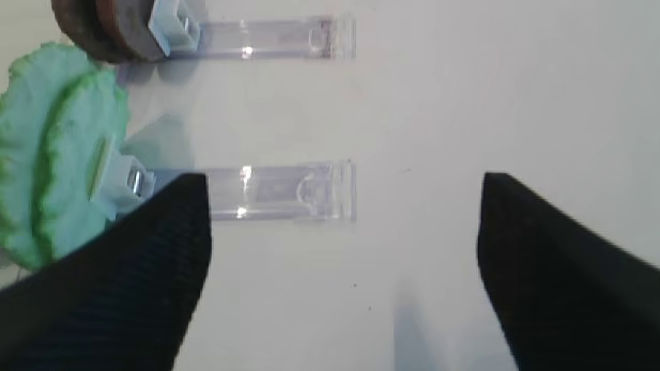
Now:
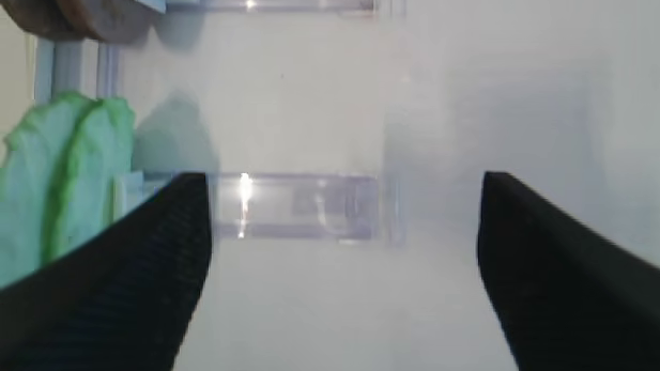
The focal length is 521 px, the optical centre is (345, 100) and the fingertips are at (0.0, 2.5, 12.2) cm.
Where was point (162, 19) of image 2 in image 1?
[163, 63]
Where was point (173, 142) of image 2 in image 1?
[158, 149]
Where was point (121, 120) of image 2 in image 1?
[121, 99]
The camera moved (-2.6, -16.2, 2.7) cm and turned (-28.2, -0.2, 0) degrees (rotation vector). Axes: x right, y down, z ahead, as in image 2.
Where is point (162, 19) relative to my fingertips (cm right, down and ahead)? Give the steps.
Match in image 1: (163, 63)
Lens distortion: small
Corrected for the turn = (163, 63) rotated by (28.2, 0.2, 0) degrees = (133, -229)
Parallax in y = -229 - 19 = -248 px
Pixels from centre = -229 - 100 = -329 px
Depth = (focal length * move down - pixels from centre * move ahead) / parallax = (521 * (-16.2) - (-329) * 2.7) / (-248) = (-8440.2 - (-888.3)) / (-248) = -7551.9 / (-248) = 30.5 cm
Right of the camera = (x - centre x) * depth / focal length = (162 - 345) * 30.5 / 521 = -10.7 cm
Down from the camera = (y - centre y) * depth / focal length = (19 - 100) * 30.5 / 521 = -4.7 cm
From the fingertips = (right, down, depth) - fingertips = (-10.7, -4.7, 30.5) - (0.0, 2.5, 12.2) = (-10.7, -7.2, 18.3) cm
Between the fingers? no
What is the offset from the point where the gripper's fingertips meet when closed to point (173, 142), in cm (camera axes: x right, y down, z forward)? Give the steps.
Match in image 1: (158, 149)
Lens distortion: small
Corrected for the turn = (158, 149) rotated by (28.2, 0.2, 0) degrees = (145, -119)
Parallax in y = -119 - 142 = -261 px
Pixels from centre = -119 - 100 = -219 px
Depth = (focal length * move down - pixels from centre * move ahead) / parallax = (521 * (-16.2) - (-219) * 2.7) / (-261) = (-8440.2 - (-591.3)) / (-261) = -7848.9 / (-261) = 30.1 cm
Right of the camera = (x - centre x) * depth / focal length = (173 - 345) * 30.1 / 521 = -9.9 cm
Down from the camera = (y - centre y) * depth / focal length = (142 - 100) * 30.1 / 521 = 2.4 cm
From the fingertips = (right, down, depth) - fingertips = (-9.9, 2.4, 30.1) - (0.0, 2.5, 12.2) = (-9.9, -0.1, 17.9) cm
Between the fingers? no
